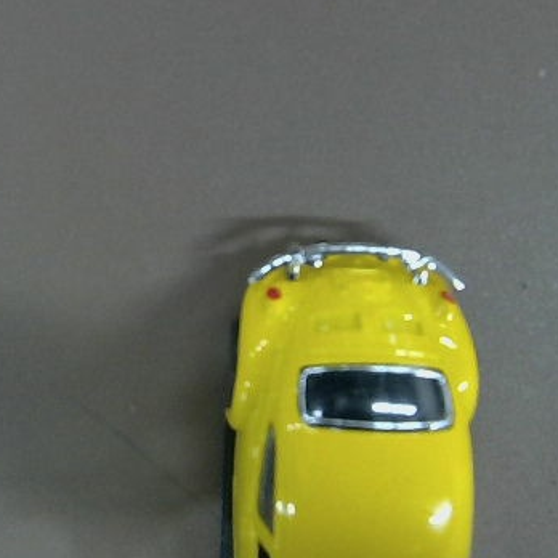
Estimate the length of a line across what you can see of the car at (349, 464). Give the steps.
Real size: about 4.3 cm
Endpoints: (232, 457), (473, 472)
Size in the image = sqrt((473 - 232)^2 + (472 - 457)^2) = 241 px
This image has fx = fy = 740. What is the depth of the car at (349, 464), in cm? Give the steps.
Distance = focal length * real size / size in the image = 740 * 4.3 / 241 = 13.2 cm
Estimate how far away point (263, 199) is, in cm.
15.0
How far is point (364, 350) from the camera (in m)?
0.128
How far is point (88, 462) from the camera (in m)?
0.164
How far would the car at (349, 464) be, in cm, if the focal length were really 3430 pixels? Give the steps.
Distance = focal length * real size / size in the image = 3430 * 4.3 / 241 = 61.2 cm
